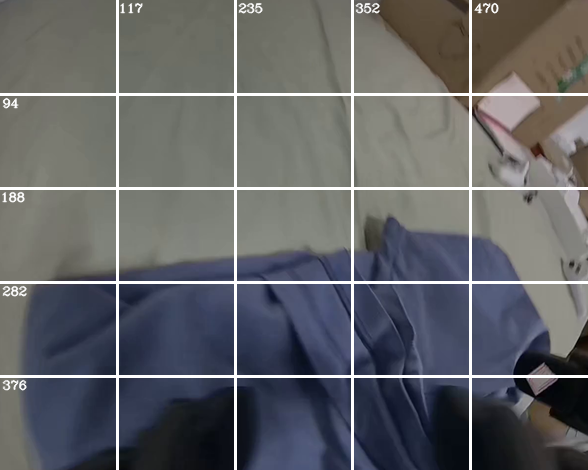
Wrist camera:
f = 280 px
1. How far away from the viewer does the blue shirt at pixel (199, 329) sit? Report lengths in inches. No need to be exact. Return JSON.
{"value_in": 6}
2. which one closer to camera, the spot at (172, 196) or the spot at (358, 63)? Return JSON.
{"value": "spot at (172, 196)"}
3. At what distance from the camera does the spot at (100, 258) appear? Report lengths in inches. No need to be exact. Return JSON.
{"value_in": 6}
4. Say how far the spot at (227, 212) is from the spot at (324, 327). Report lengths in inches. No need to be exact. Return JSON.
{"value_in": 4}
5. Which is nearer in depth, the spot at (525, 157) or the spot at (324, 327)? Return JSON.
{"value": "spot at (324, 327)"}
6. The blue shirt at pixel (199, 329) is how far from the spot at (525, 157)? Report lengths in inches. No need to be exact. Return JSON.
{"value_in": 35}
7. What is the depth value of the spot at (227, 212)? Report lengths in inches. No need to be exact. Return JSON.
{"value_in": 8}
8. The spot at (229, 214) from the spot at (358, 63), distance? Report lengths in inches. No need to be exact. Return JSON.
{"value_in": 15}
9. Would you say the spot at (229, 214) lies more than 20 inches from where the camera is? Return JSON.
{"value": false}
